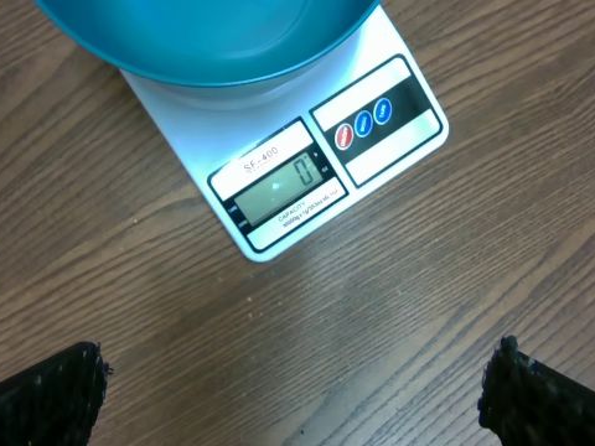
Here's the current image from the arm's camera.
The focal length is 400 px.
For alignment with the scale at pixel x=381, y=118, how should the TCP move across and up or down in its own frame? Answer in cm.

Right 4.9 cm, up 2.2 cm

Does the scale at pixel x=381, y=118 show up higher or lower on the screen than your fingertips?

Higher

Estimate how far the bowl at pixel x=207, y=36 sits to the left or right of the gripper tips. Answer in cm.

Left 5.4 cm

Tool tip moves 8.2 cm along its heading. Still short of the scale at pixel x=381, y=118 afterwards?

Yes

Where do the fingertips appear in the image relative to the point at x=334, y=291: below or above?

Below

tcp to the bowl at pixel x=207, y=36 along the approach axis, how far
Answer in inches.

7.2 in

